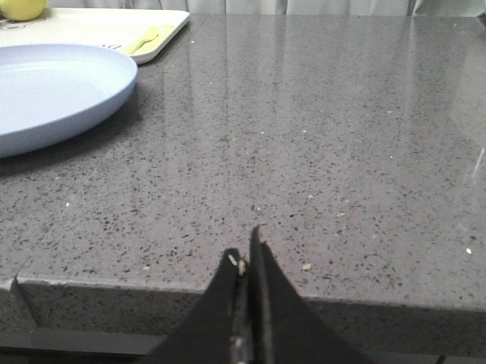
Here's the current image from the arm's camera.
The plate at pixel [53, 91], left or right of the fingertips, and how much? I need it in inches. Probably 7.4 in to the left.
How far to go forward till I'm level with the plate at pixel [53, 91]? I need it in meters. Something like 0.276 m.
